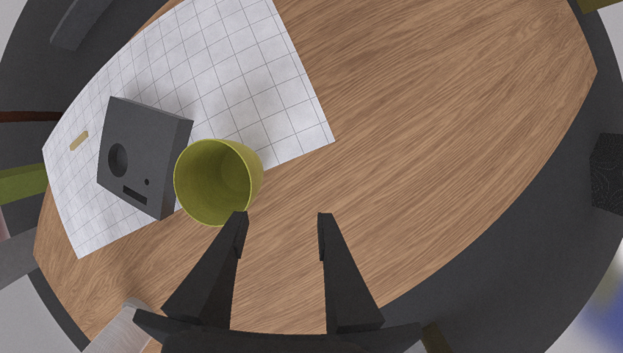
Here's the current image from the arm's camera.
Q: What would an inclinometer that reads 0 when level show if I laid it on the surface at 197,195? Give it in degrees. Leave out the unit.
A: 86
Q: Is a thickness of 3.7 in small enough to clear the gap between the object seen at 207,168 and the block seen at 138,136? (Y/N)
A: N
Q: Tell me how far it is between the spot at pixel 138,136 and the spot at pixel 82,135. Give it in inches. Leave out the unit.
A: 6.9
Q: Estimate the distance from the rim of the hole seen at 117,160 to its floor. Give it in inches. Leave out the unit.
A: 0.7
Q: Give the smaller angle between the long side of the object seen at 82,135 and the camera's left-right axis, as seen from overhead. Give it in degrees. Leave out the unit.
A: 18
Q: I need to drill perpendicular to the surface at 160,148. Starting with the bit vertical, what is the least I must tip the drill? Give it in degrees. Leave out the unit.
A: 0
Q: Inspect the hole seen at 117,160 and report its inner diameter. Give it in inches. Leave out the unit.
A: 1.7
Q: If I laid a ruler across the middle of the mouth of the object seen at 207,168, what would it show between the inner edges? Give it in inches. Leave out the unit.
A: 2.7
